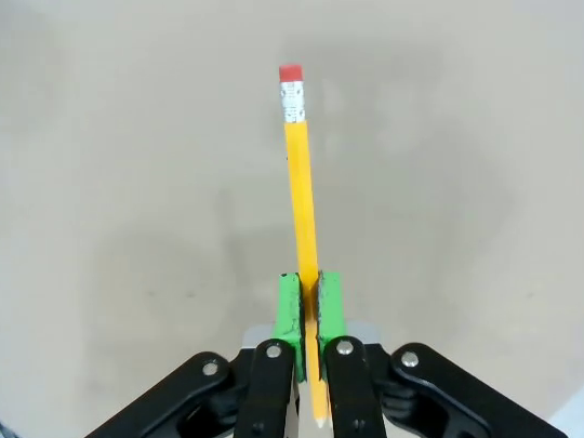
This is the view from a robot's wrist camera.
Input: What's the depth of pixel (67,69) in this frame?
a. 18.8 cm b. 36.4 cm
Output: a
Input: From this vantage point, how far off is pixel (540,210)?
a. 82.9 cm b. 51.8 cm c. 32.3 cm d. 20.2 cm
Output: d
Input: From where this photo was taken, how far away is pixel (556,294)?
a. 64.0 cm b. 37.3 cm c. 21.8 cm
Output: c
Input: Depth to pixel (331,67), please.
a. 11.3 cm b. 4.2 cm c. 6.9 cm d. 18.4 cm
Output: d
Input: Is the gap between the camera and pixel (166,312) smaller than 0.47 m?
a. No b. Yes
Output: b
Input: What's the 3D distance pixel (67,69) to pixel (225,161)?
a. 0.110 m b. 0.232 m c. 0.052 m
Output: a
